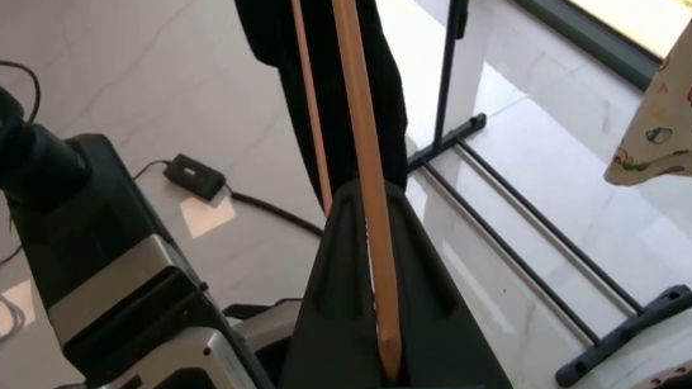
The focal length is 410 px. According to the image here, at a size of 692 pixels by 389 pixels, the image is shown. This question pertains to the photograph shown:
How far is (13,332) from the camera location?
1311mm

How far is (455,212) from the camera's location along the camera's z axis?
1.42 m

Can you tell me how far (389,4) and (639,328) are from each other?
5.071ft

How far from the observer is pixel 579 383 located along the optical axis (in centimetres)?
109.4

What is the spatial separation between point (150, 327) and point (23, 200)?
23.5cm

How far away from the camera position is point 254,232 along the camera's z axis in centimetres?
139.2

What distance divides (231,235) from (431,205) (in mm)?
705

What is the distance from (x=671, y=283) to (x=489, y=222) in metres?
0.51

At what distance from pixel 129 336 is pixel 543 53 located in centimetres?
168.0

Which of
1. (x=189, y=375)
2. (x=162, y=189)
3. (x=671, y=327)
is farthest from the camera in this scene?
(x=162, y=189)

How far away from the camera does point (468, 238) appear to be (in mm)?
1360

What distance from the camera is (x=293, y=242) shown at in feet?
4.41

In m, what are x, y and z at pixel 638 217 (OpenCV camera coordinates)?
(0.886, 0.070, 1.255)

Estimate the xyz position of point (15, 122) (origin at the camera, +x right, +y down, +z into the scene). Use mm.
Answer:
(-359, -79, 429)

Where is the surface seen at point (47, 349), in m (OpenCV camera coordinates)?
(-0.961, 0.498, 1.258)

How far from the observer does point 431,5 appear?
178.4cm

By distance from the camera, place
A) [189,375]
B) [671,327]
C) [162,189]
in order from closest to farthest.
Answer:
[189,375] < [671,327] < [162,189]

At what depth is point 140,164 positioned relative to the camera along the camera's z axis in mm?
1635

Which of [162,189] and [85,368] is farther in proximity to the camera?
[162,189]

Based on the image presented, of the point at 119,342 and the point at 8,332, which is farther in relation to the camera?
the point at 8,332

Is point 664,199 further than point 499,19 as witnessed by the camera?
No

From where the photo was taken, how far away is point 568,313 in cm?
118.8

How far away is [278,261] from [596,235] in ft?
3.25
